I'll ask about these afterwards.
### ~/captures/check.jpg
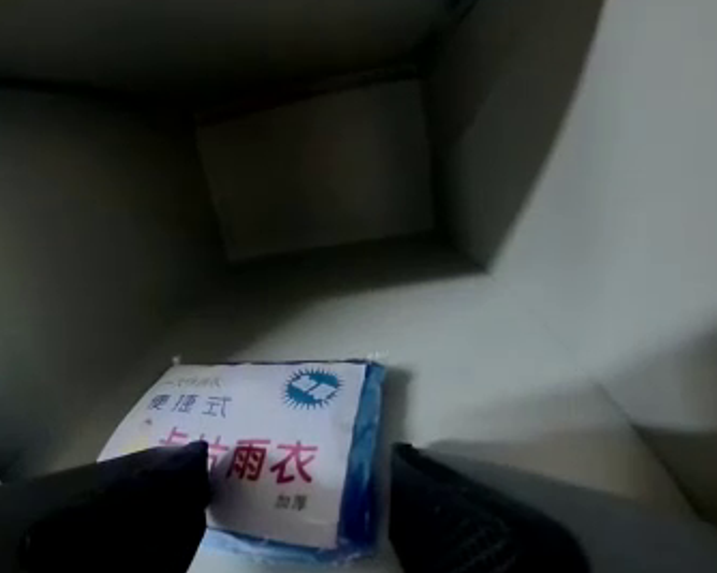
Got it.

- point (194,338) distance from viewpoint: 23.4 cm.
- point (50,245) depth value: 14.8 cm.
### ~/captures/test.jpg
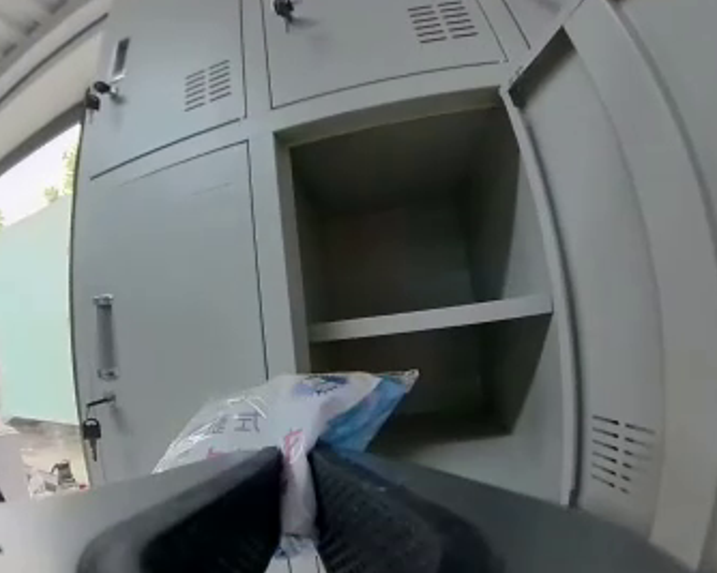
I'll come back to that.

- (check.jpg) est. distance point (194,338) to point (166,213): 14.8 cm.
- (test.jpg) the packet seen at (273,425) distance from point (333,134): 30.8 cm.
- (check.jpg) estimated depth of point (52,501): 3.4 cm.
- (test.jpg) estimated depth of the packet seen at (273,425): 11.9 cm.
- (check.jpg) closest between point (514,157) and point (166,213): Point (514,157).
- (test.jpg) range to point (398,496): 7.3 cm.
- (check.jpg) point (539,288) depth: 18.8 cm.
